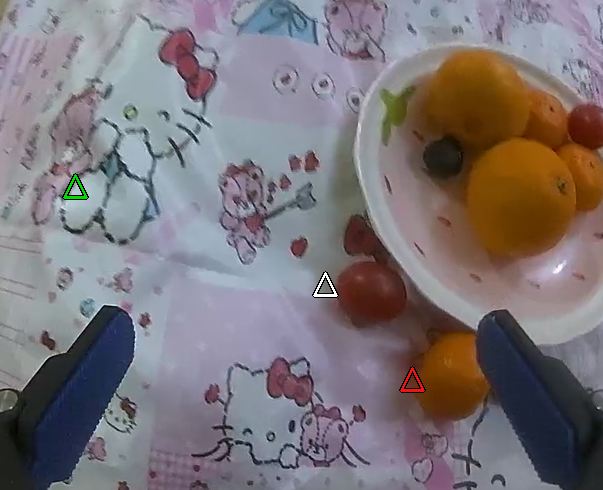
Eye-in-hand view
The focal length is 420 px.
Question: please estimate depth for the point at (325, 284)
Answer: Roughly 20.7 cm from the viewpoint.

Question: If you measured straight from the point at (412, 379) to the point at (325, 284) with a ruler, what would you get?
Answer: That's roughly 6.5 cm.

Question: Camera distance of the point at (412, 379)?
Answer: Its depth is about 19.5 cm.

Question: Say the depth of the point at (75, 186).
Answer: I'd estimate 19.2 cm.

